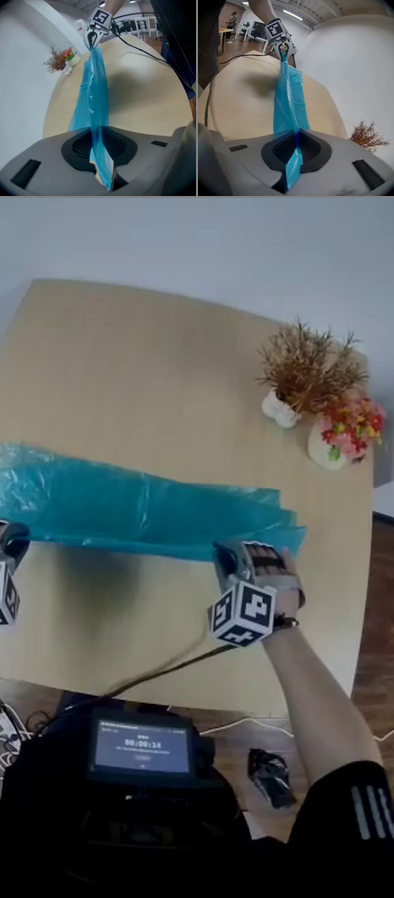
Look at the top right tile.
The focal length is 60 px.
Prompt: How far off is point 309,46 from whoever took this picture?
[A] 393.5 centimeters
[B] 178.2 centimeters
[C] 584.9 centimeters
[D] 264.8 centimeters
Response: [B]

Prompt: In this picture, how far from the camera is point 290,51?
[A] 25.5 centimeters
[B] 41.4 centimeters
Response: [A]

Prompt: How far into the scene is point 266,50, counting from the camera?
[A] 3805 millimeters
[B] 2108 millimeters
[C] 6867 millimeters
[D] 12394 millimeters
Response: [B]

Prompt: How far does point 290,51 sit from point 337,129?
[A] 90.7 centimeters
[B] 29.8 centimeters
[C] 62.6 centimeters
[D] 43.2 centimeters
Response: [C]

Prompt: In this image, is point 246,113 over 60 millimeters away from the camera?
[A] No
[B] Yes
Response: [B]

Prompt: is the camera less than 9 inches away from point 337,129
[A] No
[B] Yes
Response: [A]

